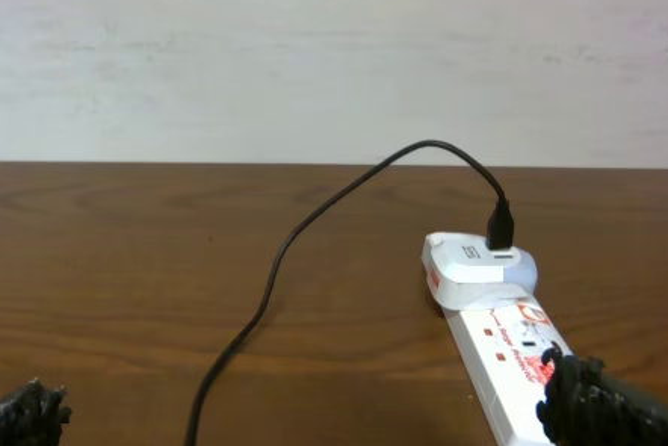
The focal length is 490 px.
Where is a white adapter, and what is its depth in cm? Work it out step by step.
Position in the image: (481, 283)
Edges: (464, 362), (552, 326)
Span in the image = sqrt((552 - 464)**2 + (362 - 326)**2) = 95 px
Real span ~ 6.2 cm
Depth = focal length * real span / span in the image = 490 * 6.2 / 95 = 32.0 cm
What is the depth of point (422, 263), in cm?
43.1
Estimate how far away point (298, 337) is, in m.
0.351
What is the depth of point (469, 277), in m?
0.325
